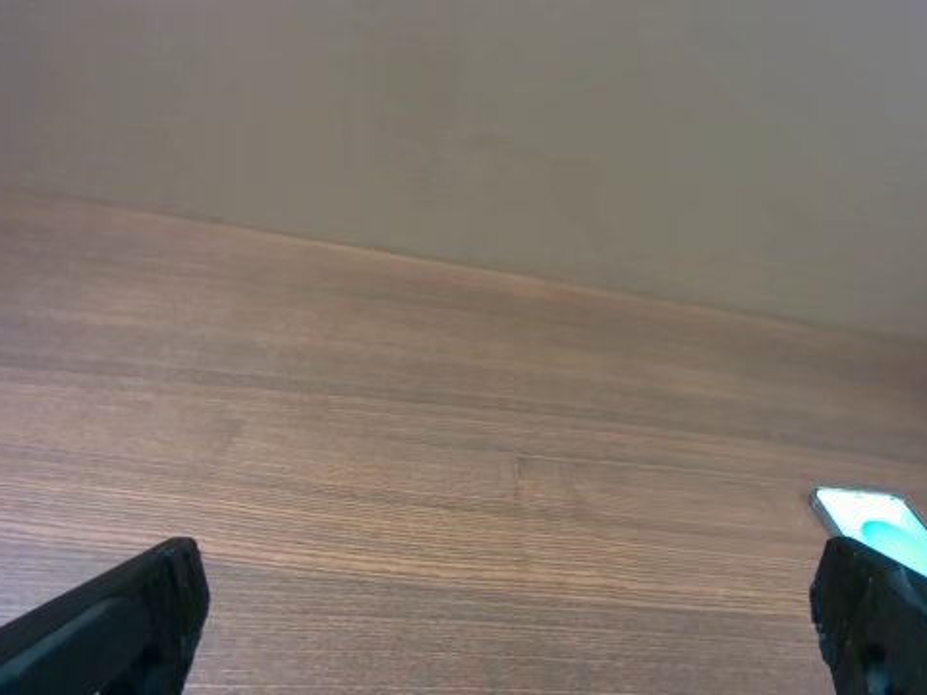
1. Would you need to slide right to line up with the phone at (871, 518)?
Yes.
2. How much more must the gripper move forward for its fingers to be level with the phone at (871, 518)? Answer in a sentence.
Only counting the approach direction, the phone at (871, 518) is forward of the fingertip plane by 24.2 centimeters.
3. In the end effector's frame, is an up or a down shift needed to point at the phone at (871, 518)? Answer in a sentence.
In the gripper's own frame, pointing straight at the phone at (871, 518) requires the gripper to move down.
